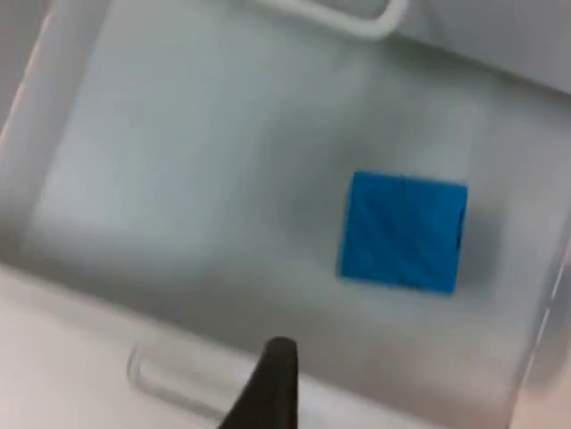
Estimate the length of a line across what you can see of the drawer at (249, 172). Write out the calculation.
Actual span ~ 31.5 cm
Opposite edges: (18, 91), (554, 279)
Apparent span = sqrt((554 - 18)**2 + (279 - 91)**2) = 568 px
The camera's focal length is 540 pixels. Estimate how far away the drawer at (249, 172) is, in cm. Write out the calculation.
Distance = focal length * actual span / apparent span = 540 * 31.5 / 568 = 29.9 cm
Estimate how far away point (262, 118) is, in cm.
30.8
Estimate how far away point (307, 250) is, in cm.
29.6
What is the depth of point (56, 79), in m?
0.315
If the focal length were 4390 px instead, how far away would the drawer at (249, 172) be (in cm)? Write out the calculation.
Distance = focal length * actual span / apparent span = 4390 * 31.5 / 568 = 243.5 cm
